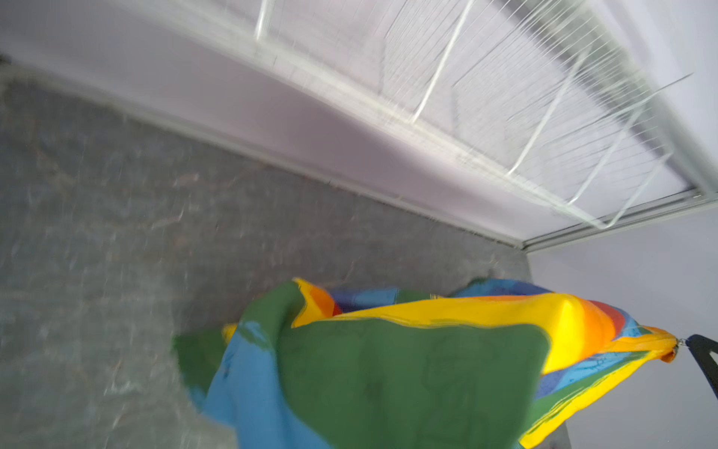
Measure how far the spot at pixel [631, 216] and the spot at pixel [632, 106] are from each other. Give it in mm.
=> 427 mm
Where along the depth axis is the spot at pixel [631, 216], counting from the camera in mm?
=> 629 mm
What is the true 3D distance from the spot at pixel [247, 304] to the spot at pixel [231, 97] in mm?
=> 282 mm
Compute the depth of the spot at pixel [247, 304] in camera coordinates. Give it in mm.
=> 367 mm
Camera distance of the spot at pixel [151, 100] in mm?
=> 366 mm
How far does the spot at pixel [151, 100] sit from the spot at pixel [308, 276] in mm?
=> 336 mm
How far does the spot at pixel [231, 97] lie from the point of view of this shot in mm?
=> 367 mm
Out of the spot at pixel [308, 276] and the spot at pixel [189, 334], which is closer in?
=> the spot at pixel [189, 334]
